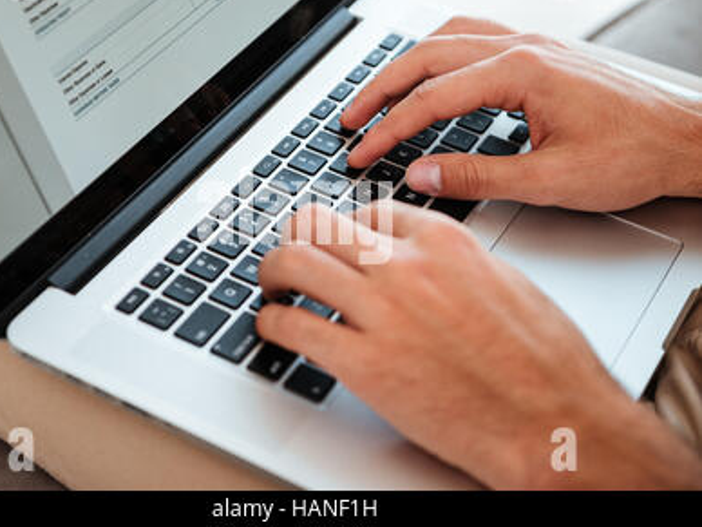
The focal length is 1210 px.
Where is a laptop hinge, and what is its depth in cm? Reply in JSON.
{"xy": [198, 156], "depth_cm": 60.9}
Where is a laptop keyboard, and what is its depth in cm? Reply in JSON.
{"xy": [261, 216], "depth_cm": 58.2}
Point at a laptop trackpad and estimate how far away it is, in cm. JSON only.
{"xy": [590, 268], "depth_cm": 57.1}
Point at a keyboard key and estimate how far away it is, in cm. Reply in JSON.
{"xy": [203, 325], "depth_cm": 53.5}
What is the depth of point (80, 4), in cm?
54.8
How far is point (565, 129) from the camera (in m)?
0.587
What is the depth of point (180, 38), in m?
0.595
